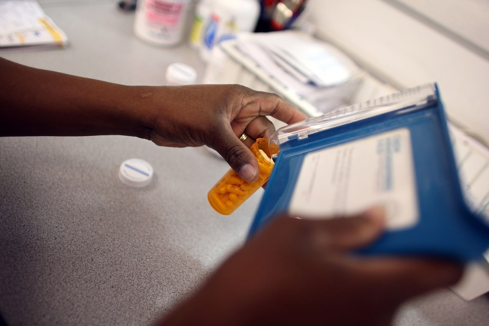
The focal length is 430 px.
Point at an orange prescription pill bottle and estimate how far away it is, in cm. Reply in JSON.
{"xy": [238, 186], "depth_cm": 37.0}
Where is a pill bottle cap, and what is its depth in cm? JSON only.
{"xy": [135, 173], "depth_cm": 44.3}
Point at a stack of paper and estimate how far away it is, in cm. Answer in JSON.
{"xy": [303, 66], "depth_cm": 53.2}
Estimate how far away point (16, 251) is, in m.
0.340
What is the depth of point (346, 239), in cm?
19.7
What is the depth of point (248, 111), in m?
0.421
